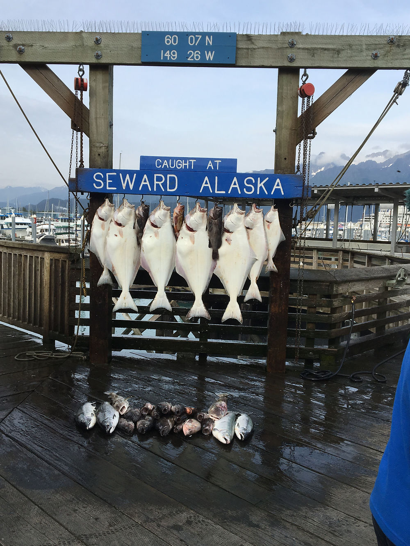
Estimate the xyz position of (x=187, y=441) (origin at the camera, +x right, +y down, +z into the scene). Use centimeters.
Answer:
(-12, 123, 309)

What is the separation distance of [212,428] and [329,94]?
132 inches

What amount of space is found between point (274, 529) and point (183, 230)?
7.50 ft

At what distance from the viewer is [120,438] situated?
10.1ft

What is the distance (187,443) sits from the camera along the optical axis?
3.06m

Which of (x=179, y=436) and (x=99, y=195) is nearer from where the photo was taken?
(x=179, y=436)

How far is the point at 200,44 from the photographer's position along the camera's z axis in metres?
4.15

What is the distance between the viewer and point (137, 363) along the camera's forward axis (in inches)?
189

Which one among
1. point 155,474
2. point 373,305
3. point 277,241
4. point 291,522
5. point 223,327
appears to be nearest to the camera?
point 291,522

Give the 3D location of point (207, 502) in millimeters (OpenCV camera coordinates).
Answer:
(15, 1283, 2365)

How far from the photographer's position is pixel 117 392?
3.88 metres

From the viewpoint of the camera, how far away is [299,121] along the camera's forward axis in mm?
4348

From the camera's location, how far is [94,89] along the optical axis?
4.42 m

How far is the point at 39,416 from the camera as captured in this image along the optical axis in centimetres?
337

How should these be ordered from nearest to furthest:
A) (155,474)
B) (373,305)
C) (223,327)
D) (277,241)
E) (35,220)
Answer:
(155,474) → (277,241) → (223,327) → (373,305) → (35,220)

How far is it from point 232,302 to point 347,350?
196 centimetres

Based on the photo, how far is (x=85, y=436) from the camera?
3.08 metres

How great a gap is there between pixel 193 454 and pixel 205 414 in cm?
45

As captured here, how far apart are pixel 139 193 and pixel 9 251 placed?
107 inches

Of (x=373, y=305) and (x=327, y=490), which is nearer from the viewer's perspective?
(x=327, y=490)

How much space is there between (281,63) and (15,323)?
15.1 ft

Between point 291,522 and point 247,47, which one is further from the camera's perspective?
point 247,47

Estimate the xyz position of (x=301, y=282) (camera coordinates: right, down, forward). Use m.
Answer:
(1.06, 0.10, 4.62)
